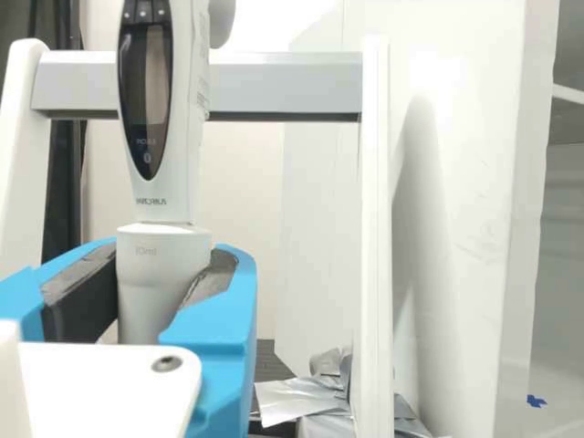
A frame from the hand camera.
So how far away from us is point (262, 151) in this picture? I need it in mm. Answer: roughly 1162 millimetres
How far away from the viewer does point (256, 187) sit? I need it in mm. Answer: roughly 1164 millimetres
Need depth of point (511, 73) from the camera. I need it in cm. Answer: roughly 24.7 centimetres
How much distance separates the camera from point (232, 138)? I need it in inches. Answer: roughly 45.9 inches
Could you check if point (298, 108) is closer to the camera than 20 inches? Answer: yes
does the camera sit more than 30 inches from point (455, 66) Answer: no
